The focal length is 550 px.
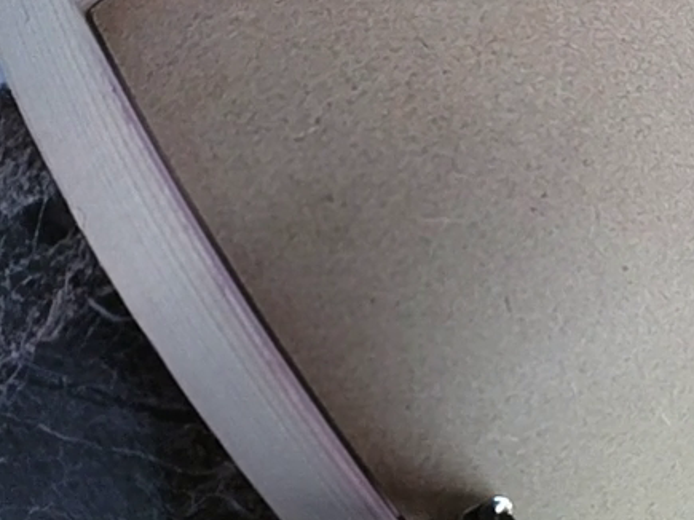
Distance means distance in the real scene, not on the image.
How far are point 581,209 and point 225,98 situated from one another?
67mm

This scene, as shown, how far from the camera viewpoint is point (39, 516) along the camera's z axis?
0.094 m

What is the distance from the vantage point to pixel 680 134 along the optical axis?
0.095 metres

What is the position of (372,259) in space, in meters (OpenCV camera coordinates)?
(0.004, 0.000, 0.093)

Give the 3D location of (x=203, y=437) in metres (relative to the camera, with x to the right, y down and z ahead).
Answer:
(-0.027, 0.033, 0.096)

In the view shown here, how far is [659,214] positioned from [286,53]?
0.077m

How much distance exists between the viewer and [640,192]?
3.75 inches

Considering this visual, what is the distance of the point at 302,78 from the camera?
0.090 m

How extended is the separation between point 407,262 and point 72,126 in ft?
0.207

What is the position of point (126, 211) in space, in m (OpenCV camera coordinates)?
(-0.037, -0.008, 0.086)

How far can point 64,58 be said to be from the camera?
3.29 inches

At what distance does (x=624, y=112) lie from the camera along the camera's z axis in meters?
0.094

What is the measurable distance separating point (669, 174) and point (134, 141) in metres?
0.101

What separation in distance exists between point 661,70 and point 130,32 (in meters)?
0.102

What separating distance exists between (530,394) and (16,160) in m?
0.105

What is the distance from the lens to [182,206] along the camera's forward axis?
8.9cm

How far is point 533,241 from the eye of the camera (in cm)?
9.5

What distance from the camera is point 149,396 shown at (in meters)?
0.094
